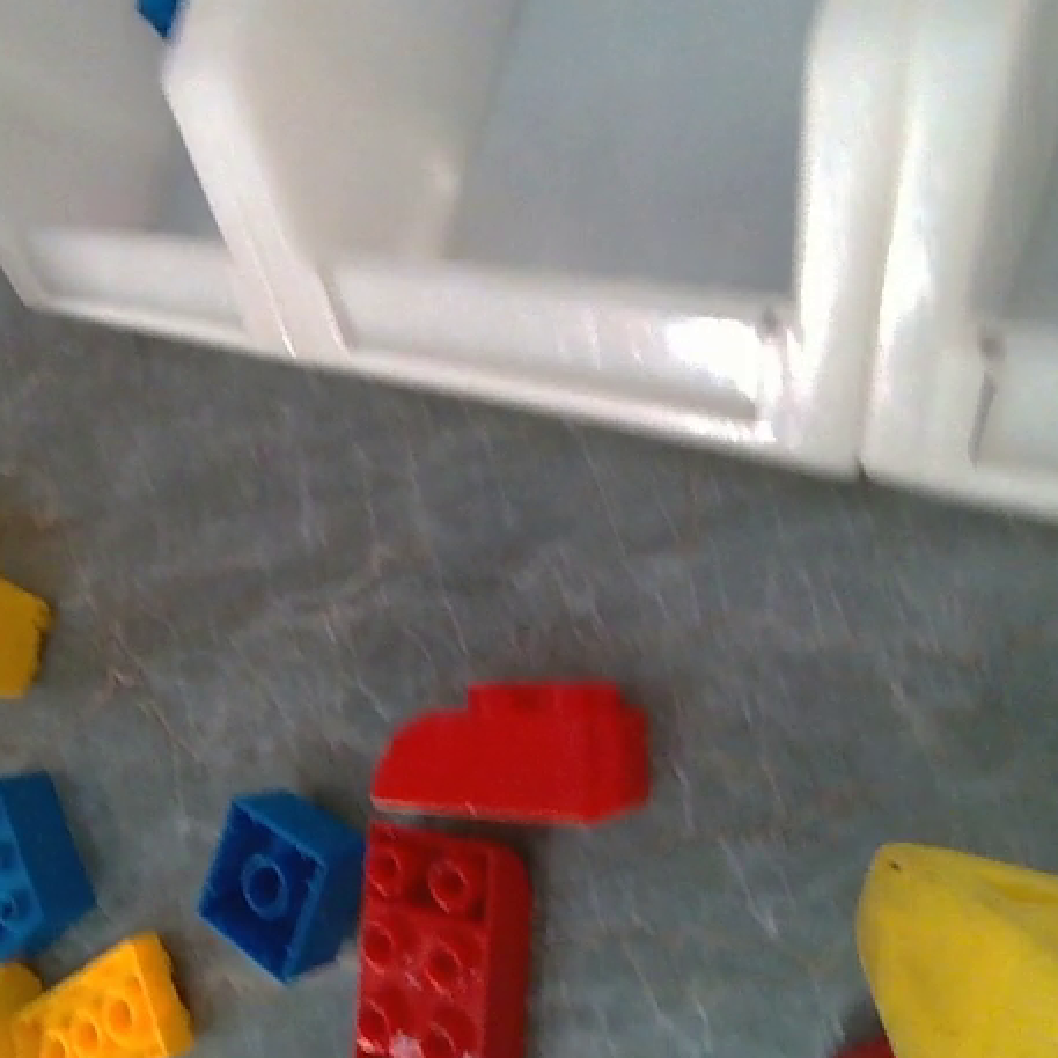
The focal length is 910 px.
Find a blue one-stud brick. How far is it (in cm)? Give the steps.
Pixel: (283, 890)
Opposite edges: (261, 963), (312, 807)
Size in the image = √((312 − 261)² + (963 − 807)²) = 164 px
Physical size ≈ 3.7 cm
Depth = focal length × physical size / size in the image = 910 × 3.7 / 164 = 20.5 cm
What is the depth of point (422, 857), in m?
0.192
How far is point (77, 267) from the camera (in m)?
0.248
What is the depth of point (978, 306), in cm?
11.7
